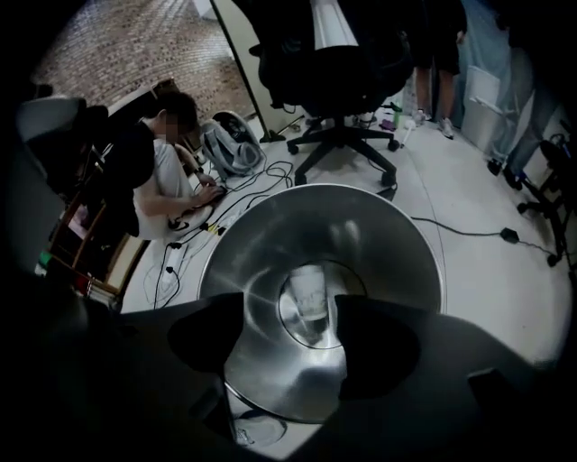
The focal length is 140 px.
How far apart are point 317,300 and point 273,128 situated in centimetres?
129.0

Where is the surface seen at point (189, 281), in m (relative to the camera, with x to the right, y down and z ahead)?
(-0.438, 0.226, 0.502)

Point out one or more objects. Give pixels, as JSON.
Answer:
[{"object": "clear paper cup", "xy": [307, 291]}, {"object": "bin", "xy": [261, 244]}]

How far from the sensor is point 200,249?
1.911 feet

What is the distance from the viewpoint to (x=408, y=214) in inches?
15.90

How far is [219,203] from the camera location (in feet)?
2.461

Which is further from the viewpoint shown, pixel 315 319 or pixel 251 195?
pixel 251 195

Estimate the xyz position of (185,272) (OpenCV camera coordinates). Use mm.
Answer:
(-485, 202, 530)

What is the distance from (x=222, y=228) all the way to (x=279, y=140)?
89.9 centimetres

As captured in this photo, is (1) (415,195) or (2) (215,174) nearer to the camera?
(1) (415,195)

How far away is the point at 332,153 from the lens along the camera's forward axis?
717mm

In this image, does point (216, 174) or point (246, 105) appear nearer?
point (216, 174)

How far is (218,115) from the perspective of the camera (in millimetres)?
636

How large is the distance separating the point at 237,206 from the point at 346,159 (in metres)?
0.635

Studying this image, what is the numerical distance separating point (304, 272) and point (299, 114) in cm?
169.9

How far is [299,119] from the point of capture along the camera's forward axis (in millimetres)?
1223

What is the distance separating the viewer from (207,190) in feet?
2.165

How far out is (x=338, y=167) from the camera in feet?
2.084
